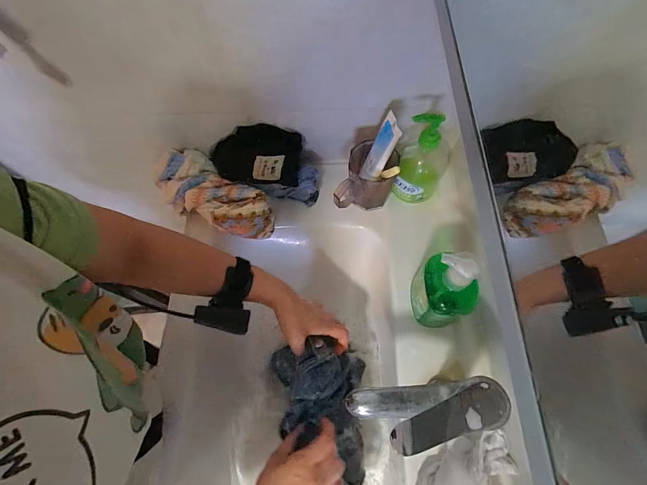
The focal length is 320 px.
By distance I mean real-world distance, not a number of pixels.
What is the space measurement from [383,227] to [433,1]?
1.049ft

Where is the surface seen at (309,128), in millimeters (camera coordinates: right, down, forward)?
(-24, -185, 529)

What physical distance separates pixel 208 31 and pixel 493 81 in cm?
37.2

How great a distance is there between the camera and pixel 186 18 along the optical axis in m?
0.381

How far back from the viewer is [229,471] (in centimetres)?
49.5

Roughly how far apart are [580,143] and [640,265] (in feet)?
0.852

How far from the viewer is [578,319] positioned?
43.1 centimetres

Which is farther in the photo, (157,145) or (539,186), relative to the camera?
(157,145)

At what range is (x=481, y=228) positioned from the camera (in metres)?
0.526

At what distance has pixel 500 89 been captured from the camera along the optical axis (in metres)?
0.445

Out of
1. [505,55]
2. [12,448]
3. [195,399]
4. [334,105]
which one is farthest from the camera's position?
[195,399]

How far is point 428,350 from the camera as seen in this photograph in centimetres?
48.5

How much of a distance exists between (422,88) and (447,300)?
296 millimetres

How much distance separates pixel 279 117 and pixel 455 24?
0.263m

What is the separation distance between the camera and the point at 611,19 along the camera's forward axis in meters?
0.363

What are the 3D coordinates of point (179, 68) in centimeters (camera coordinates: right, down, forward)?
(-20.0, -24.1, 45.0)

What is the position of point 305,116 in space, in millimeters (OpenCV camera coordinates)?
(-29, -196, 505)

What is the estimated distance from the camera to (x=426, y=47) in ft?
1.333

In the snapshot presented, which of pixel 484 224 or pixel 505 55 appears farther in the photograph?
pixel 484 224

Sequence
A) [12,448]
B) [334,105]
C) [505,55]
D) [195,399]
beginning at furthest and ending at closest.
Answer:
[195,399] > [334,105] > [505,55] > [12,448]

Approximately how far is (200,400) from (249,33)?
54.7 centimetres

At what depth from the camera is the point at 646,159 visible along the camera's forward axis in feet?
1.915

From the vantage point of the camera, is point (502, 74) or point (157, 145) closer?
point (502, 74)
